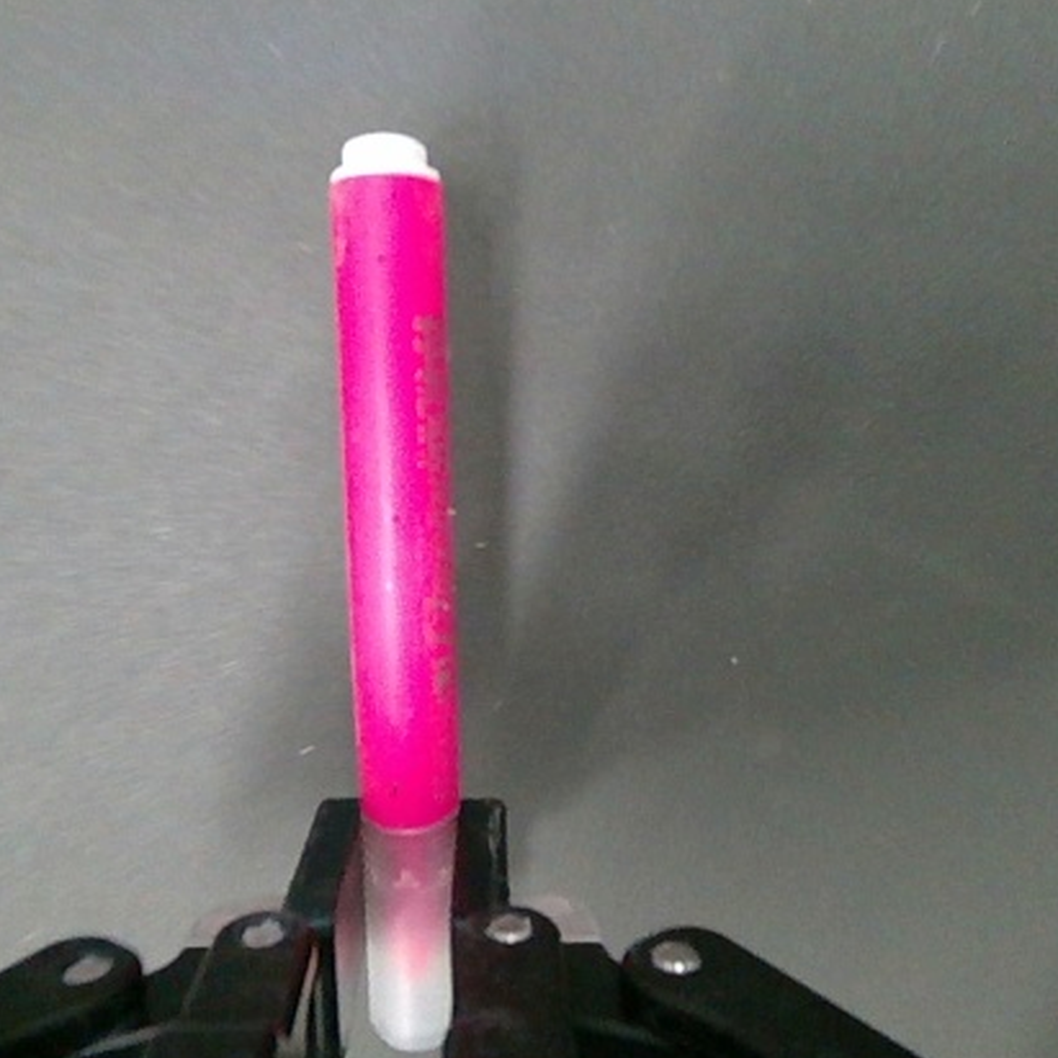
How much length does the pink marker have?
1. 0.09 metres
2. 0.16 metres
1.
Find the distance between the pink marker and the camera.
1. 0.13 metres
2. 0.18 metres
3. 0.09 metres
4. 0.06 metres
1.
